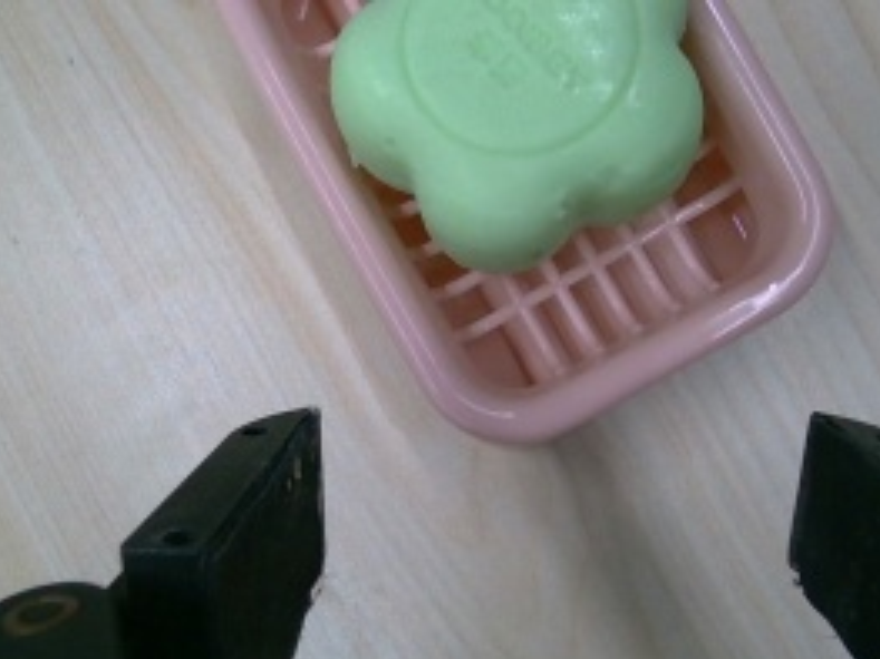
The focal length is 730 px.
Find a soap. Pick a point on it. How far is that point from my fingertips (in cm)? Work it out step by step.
Where the fingertips would meet: at (544, 443), depth ≈ 11.2 cm
Soap: at (516, 115), depth ≈ 11.7 cm
Forward = object depth - fingertip depth = 11.7 - 11.2 = 0.5 cm
Right of the fingertips ≈ -0.4 cm
Down from the fingertips ≈ -5.3 cm
Distance = sqrt(forward^2 + right^2 + down^2) = sqrt(0.5^2 + (-0.4)^2 + (-5.3)^2) = 5.3 cm
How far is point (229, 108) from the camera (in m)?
0.174
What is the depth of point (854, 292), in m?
0.164
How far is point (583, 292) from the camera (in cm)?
15.3
